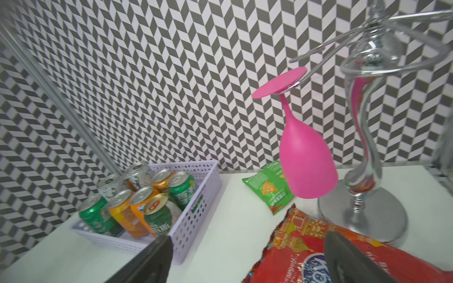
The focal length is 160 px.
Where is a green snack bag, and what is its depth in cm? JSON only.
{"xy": [268, 184], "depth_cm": 41.1}
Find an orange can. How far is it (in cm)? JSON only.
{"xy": [120, 210], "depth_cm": 36.4}
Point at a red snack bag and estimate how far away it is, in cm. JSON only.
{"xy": [291, 261], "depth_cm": 24.6}
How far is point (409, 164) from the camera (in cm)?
39.5
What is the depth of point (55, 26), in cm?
46.6
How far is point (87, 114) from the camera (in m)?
0.614
